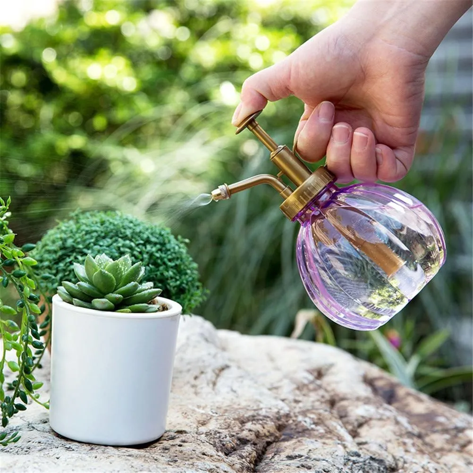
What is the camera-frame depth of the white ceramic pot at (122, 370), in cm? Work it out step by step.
Edge pixels: (115, 312), (115, 445)
Physical span across the line of sight ~ 7.1 cm
Apparent span = 445 - 312 = 133 px
Focal length ~ 1260 px
Distance from the camera = focal length * physical span / apparent span = 1260 * 7.1 / 133 = 67.3 cm
